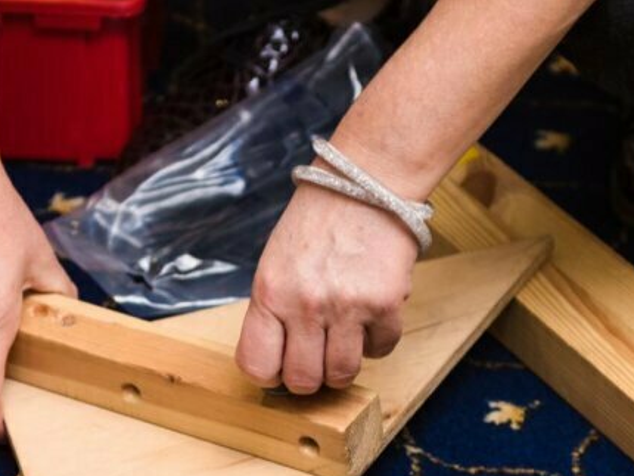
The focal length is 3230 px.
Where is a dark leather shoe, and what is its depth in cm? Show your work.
Location: (224, 78)
Endpoints: (120, 155), (319, 18)
Size in pixels = √((319 - 120)² + (155 - 18)²) = 242 px
Actual size ≈ 14.6 cm
Depth = focal length × actual size / size in pixels = 3230 × 14.6 / 242 = 194.9 cm
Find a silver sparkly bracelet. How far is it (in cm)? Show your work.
Location: (366, 190)
Endpoints: (311, 146), (431, 232)
Size in pixels = √((431 - 311)² + (232 - 146)²) = 148 px
Actual size ≈ 7.4 cm
Depth = focal length × actual size / size in pixels = 3230 × 7.4 / 148 = 161.5 cm
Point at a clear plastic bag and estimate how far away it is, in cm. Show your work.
Location: (213, 189)
Endpoints: (102, 288), (378, 44)
Size in pixels = √((378 - 102)² + (288 - 44)²) = 368 px
Actual size ≈ 21.4 cm
Depth = focal length × actual size / size in pixels = 3230 × 21.4 / 368 = 187.8 cm
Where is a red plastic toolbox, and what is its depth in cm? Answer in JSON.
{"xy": [80, 64], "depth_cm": 188.9}
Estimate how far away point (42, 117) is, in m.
1.913
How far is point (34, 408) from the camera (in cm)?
171.5
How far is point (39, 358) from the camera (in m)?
1.717
